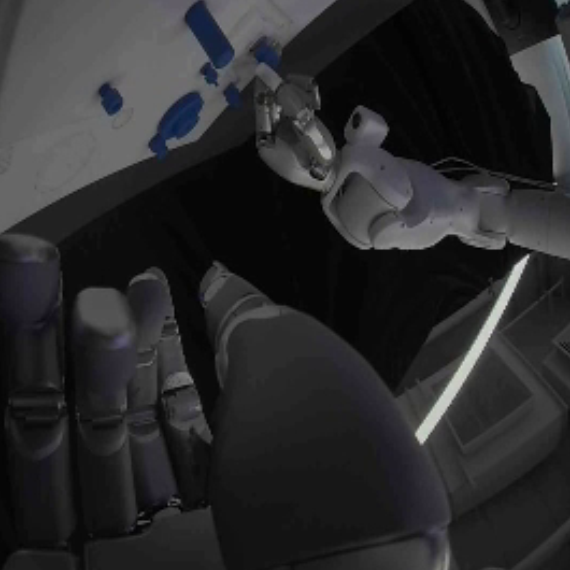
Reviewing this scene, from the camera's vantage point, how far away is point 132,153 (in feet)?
1.029

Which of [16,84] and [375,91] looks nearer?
[16,84]

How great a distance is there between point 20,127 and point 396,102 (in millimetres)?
1267

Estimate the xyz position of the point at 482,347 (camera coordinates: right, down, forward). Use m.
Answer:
(1.347, 0.286, 1.725)

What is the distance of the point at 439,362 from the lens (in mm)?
2701

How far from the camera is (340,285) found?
1223mm

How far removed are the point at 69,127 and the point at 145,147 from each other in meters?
0.167

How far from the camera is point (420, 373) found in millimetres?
2751

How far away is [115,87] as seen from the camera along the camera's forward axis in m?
0.159

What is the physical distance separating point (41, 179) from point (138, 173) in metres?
0.217

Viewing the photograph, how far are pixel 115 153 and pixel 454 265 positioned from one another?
1.477m

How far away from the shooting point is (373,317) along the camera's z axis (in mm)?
1307

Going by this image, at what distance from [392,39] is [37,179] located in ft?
4.266

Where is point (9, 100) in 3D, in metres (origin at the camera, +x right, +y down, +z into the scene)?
(-0.124, -0.078, 0.088)

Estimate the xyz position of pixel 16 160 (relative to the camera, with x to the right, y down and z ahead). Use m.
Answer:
(-0.177, -0.077, 0.137)

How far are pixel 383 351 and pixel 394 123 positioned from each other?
82.5 centimetres

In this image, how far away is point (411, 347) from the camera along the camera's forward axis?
56.15 inches

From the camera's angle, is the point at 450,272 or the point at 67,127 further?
the point at 450,272

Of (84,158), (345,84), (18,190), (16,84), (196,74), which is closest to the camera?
(16,84)

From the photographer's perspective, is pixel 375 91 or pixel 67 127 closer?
pixel 67 127

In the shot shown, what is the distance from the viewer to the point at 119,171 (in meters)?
0.325

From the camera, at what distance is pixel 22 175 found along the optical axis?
0.507 feet

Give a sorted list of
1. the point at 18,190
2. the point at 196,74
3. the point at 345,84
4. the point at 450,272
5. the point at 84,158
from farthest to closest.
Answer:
the point at 450,272
the point at 345,84
the point at 196,74
the point at 84,158
the point at 18,190
